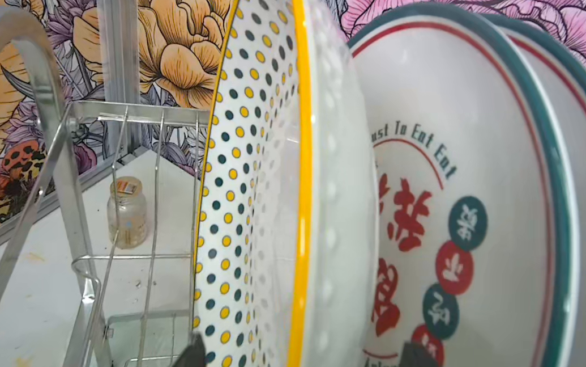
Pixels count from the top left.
the spot at (x=309, y=55) depth (from camera) (millimetres) = 77
depth of the spot at (x=423, y=123) (millimetres) = 149
which farther the spot at (x=123, y=340) vs the spot at (x=468, y=345) = spot at (x=123, y=340)
the spot at (x=452, y=235) camera range (millimetres) = 135
which nearer the spot at (x=403, y=98) vs the spot at (x=441, y=90) = spot at (x=441, y=90)
spatial distance the spot at (x=309, y=55) to the spot at (x=468, y=345) (millimetres) = 102
the spot at (x=441, y=90) distance from the spot at (x=452, y=235) (millimetres) = 49
